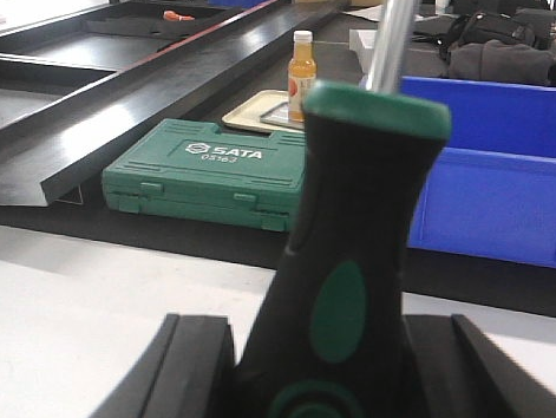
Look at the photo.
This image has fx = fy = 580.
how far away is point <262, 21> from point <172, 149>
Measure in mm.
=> Roughly 1421 millimeters.
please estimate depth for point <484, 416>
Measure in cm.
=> Roughly 8.5 centimeters.
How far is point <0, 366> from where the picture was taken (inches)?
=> Roughly 29.0 inches.
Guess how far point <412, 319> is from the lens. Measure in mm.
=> Roughly 107 millimeters.
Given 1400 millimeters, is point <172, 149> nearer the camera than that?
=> Yes.
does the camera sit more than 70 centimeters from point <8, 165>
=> Yes.
